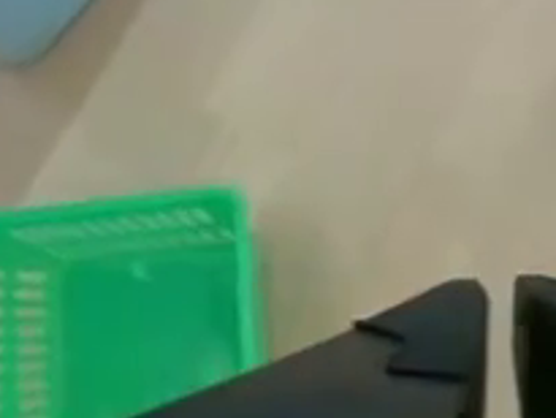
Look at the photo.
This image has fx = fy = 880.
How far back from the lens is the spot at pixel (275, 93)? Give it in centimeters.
38.1 cm
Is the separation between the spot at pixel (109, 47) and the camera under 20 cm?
no
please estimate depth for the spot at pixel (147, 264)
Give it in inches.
14.7 in
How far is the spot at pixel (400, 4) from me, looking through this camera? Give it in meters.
0.373 m
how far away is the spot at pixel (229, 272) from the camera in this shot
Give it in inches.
14.4 in
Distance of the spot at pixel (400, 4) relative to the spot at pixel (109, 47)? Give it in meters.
0.130 m
